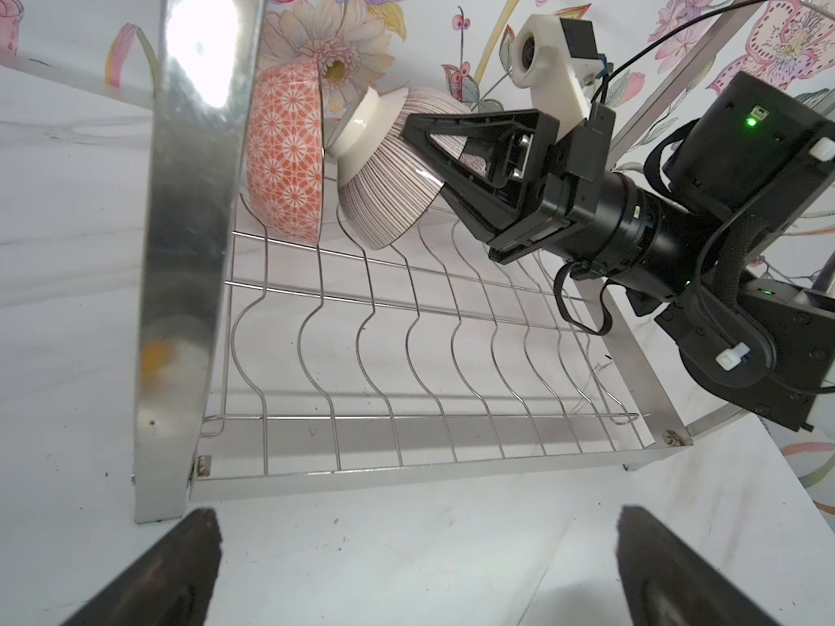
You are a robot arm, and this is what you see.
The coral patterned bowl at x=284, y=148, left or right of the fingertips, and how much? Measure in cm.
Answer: 7.8 cm left
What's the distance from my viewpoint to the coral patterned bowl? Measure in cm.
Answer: 23.8 cm
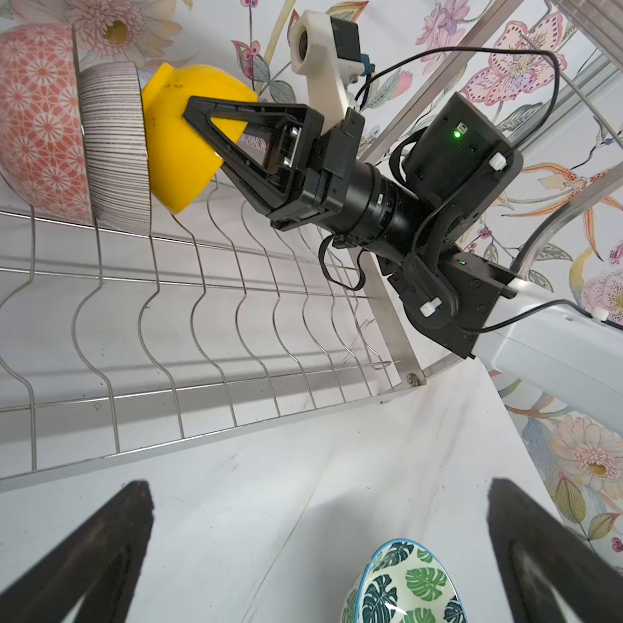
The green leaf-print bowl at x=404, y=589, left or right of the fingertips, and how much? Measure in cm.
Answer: 6.9 cm right
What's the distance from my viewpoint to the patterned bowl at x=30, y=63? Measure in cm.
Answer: 18.4 cm
